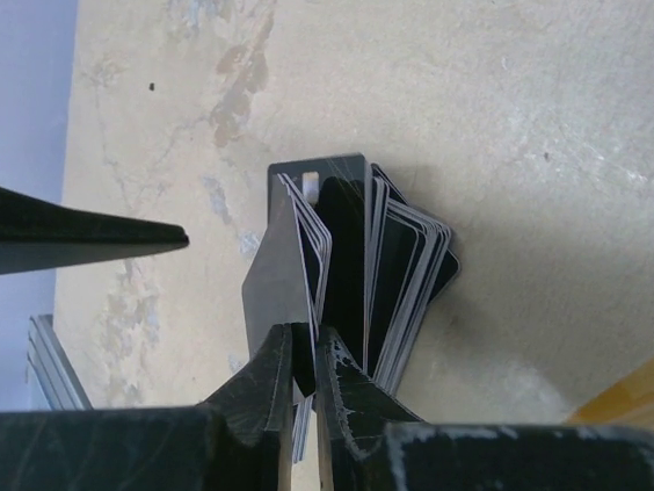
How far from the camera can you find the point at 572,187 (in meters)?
0.14

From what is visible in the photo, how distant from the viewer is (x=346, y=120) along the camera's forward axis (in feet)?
0.67

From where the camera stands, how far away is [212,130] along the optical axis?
280 mm

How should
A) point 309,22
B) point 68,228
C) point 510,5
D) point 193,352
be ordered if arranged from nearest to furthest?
1. point 68,228
2. point 510,5
3. point 309,22
4. point 193,352

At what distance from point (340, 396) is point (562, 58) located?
11.3 centimetres

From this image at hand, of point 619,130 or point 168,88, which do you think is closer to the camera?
point 619,130

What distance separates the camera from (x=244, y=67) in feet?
0.83

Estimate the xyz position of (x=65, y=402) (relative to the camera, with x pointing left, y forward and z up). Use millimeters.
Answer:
(272, 511, -163)

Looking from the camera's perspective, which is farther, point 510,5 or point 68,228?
point 510,5

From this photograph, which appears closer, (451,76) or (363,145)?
(451,76)

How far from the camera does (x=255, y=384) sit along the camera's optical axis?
94 millimetres

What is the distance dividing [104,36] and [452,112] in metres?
0.34

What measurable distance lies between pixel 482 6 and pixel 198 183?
18.6cm

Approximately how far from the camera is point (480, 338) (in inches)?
6.40

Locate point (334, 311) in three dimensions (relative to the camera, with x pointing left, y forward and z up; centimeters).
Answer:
(-0.2, 14.8, -1.9)

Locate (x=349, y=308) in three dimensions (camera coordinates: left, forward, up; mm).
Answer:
(-7, 149, -19)

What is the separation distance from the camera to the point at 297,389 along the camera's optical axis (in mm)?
125

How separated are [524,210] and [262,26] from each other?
0.16m

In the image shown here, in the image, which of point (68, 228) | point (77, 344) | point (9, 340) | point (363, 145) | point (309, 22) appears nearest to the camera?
point (68, 228)

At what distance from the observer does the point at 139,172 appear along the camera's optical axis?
0.35 meters

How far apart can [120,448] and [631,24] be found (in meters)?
0.15

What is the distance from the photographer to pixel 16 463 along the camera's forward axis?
0.099 ft
